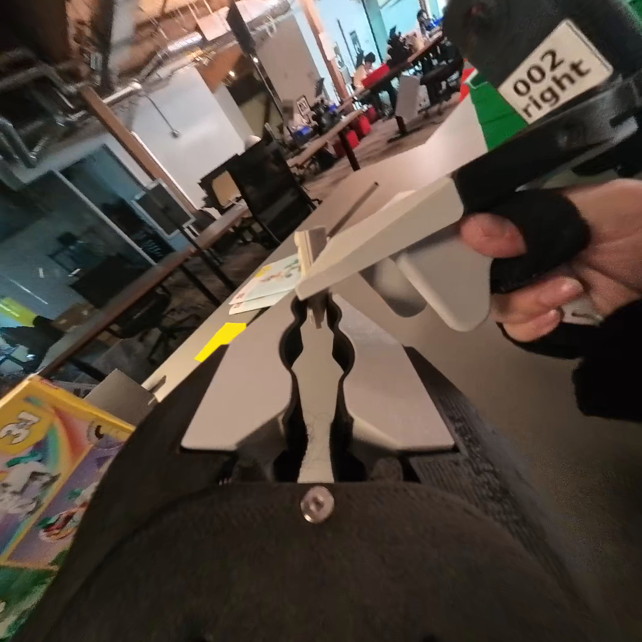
Estimate how far from the lens the point at (424, 164) is. Give it in meters. Just the number. -> 0.49
is the camera less than 2 m away from the point at (43, 140)
Return a boolean. -> False
From this vantage point, how far off is the point at (432, 50), in meters? Just the number. -> 3.60
Judging from the image, how far is the point at (40, 242) from the point at (53, 366), in meters? Just the number. -> 4.26
Guess how far the point at (24, 406) is from the lens. Give it in meters. Just the number. -> 0.20
Estimate how far from the lens the point at (214, 234) is. Give it in meters. Just the number. -> 2.13
Give me the range from the camera to the point at (53, 366). Give it in meters. Just the number. -> 1.64
the depth at the point at (40, 242), in meters? Just the number. -> 4.35
